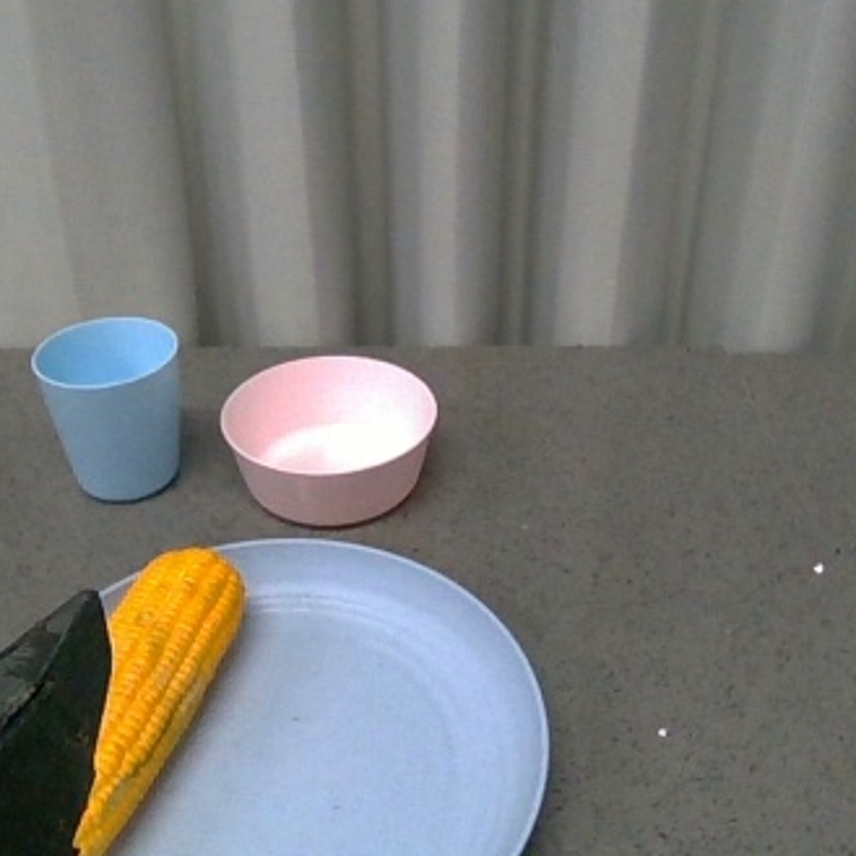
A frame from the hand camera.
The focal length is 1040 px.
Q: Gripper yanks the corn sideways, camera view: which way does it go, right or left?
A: Right.
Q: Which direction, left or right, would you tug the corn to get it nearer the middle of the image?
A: Right.
